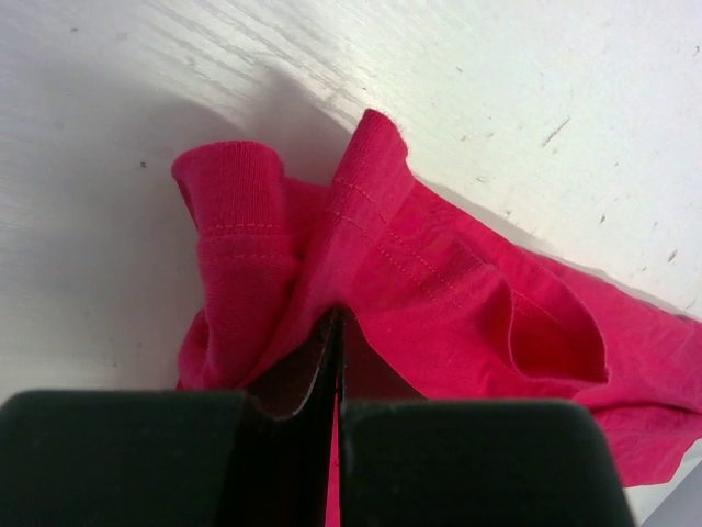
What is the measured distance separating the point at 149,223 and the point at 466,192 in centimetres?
10.7

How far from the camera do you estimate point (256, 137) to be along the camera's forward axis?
0.111 metres

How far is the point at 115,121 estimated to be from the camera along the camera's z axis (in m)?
0.095

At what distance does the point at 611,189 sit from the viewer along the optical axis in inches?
7.85

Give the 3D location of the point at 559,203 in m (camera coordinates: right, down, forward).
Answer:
(0.088, -0.028, 0.186)

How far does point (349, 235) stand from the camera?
0.134 m

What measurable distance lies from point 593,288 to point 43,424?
0.248m

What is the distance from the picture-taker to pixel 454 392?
20.2 centimetres

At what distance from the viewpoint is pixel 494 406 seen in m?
0.034

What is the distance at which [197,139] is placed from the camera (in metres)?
0.105

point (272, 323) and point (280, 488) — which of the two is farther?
point (272, 323)

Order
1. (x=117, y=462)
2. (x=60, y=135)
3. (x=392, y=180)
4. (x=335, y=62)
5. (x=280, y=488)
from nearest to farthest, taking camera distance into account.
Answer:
1. (x=117, y=462)
2. (x=280, y=488)
3. (x=60, y=135)
4. (x=335, y=62)
5. (x=392, y=180)

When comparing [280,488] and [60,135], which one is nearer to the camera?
[280,488]

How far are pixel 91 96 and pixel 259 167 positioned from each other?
0.039 m

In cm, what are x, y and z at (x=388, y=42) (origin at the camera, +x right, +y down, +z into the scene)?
(0.8, -6.1, 11.6)

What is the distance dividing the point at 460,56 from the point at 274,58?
2.29 inches

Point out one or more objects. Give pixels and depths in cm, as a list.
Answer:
- cloth [439, 286]: 16.7 cm

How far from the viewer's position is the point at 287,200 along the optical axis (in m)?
0.123
